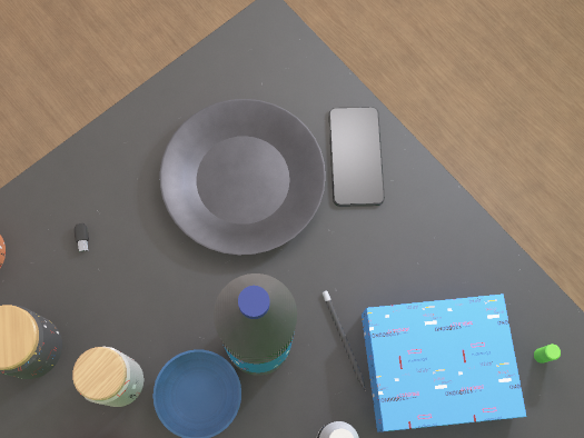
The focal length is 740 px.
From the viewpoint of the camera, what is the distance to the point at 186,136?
1.06 m

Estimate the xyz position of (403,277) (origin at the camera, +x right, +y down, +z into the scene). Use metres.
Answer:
(0.153, 0.081, 1.029)

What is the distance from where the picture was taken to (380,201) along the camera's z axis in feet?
3.45

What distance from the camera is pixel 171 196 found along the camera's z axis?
1032 millimetres

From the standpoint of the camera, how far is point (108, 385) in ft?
2.80

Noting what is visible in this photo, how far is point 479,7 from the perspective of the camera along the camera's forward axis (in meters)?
1.97

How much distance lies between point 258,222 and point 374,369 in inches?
10.19

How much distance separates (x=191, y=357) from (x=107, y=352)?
0.14 m

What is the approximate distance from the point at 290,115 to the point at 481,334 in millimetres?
399

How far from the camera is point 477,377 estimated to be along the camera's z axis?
93.8 cm

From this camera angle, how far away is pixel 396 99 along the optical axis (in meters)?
1.89

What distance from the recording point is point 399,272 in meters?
1.03

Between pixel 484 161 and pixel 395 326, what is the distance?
3.260 ft

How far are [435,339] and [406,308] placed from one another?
0.05 metres

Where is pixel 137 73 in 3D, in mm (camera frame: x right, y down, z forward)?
(-395, -371, 1887)

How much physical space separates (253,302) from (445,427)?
1.348 feet

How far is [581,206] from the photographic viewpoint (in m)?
1.82

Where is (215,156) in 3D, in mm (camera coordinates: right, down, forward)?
(-111, -91, 1068)
